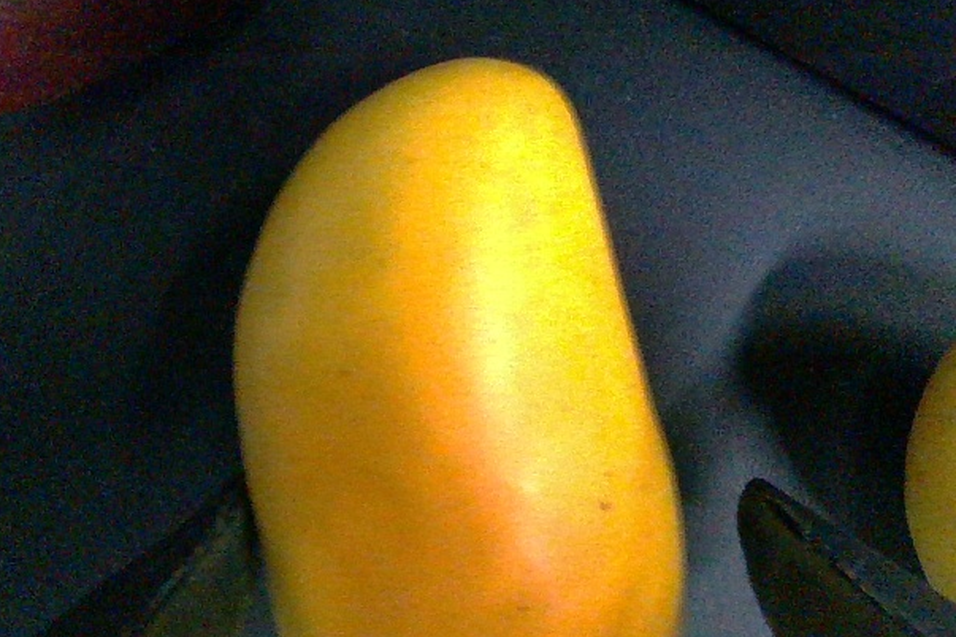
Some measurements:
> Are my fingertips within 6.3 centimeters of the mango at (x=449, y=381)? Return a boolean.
true
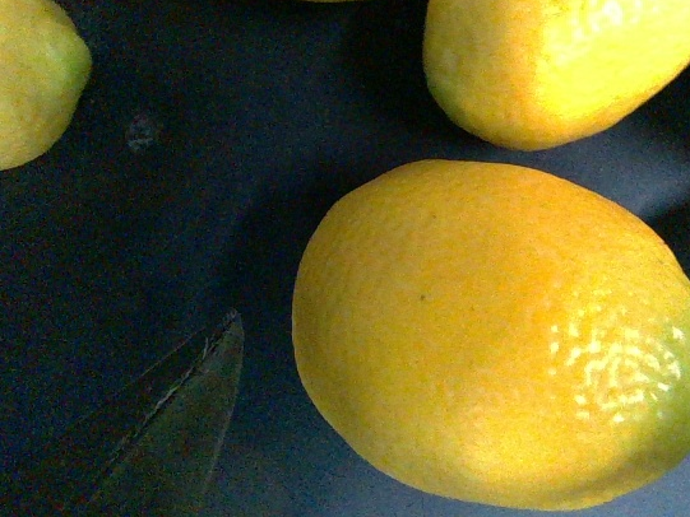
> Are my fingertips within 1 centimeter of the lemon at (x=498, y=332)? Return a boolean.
false
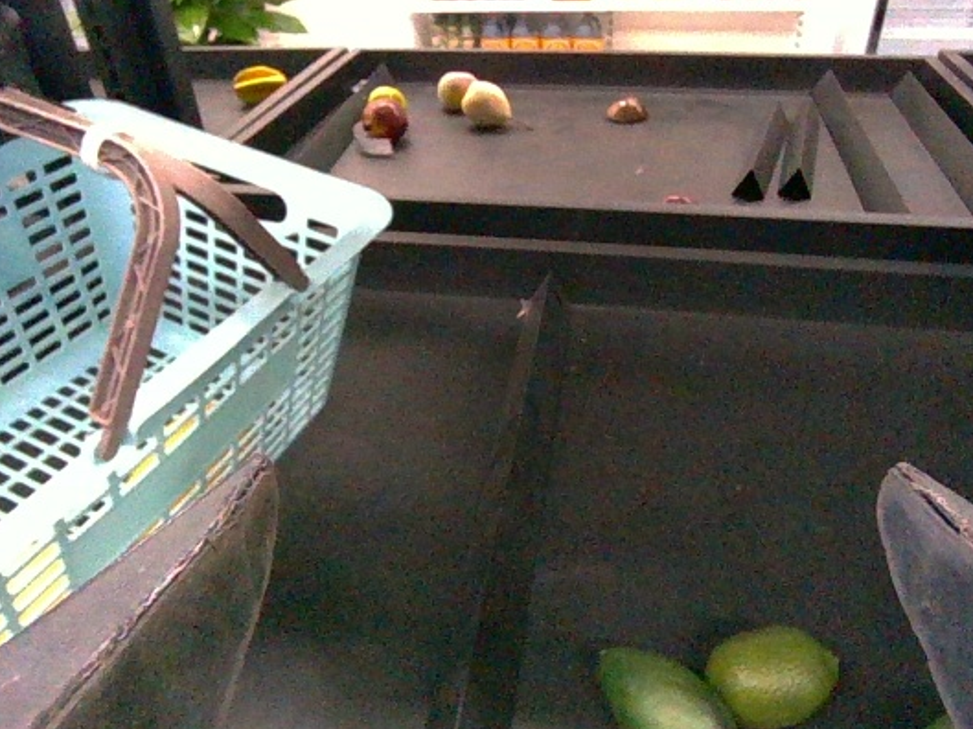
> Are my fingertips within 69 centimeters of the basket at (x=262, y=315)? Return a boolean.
true
